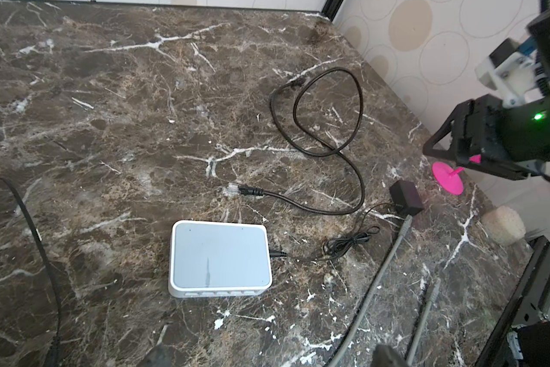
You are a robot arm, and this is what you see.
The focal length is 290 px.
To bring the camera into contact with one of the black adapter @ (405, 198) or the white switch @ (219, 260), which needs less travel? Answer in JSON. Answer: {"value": "the white switch"}
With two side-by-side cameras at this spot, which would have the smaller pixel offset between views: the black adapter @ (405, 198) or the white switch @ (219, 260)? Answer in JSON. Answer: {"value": "the black adapter"}
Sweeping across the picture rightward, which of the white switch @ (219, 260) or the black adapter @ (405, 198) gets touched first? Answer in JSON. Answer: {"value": "the white switch"}
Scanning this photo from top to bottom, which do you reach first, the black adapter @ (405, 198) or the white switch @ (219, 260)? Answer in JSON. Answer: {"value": "the black adapter"}
